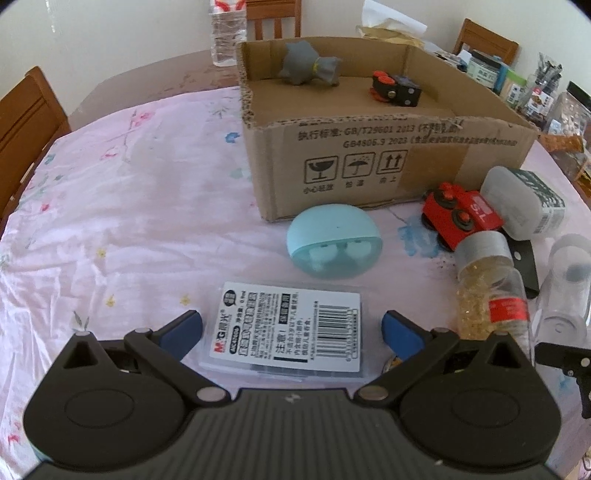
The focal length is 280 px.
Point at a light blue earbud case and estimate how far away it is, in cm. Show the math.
Position in the image: (334, 240)
Opposite edges: (286, 243), (381, 239)
Span in the image = √((381 − 286)² + (243 − 239)²) = 95 px
Real span ≈ 5.8 cm
Distance from the camera = focal length × real span ÷ span in the image = 280 × 5.8 ÷ 95 = 17.1 cm
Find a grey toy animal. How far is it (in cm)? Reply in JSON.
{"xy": [308, 68], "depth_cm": 27.6}
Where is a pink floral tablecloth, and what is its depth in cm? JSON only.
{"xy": [129, 207], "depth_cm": 19.5}
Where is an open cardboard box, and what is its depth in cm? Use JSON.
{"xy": [369, 163], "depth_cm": 16.0}
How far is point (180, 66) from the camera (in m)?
0.420
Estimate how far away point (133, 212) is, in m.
0.192
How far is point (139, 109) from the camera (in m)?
0.299
